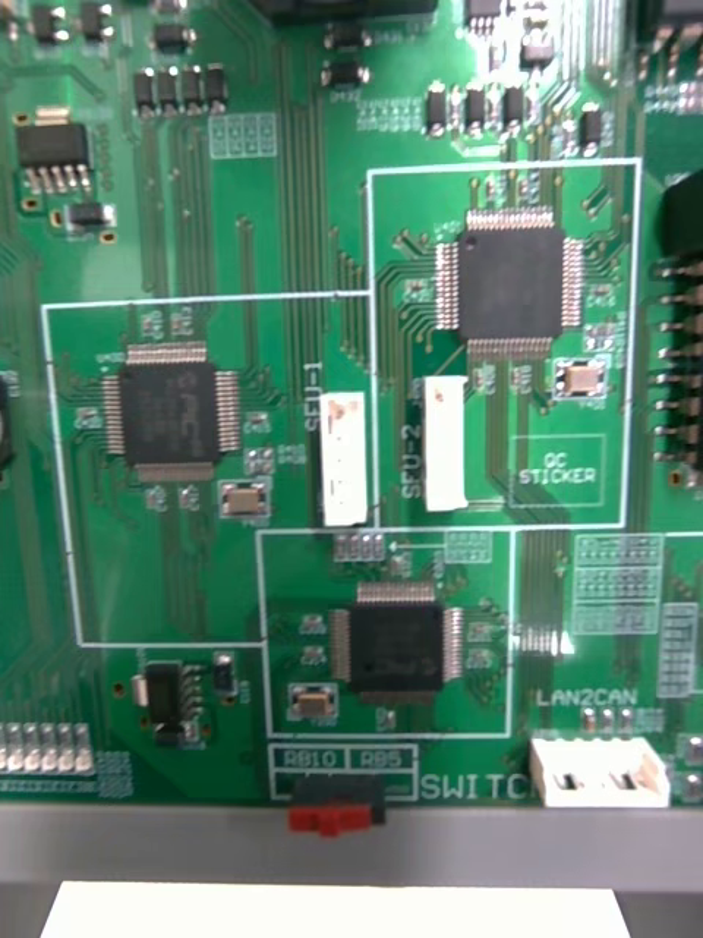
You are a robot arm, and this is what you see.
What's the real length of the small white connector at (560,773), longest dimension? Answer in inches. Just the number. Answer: 0.5
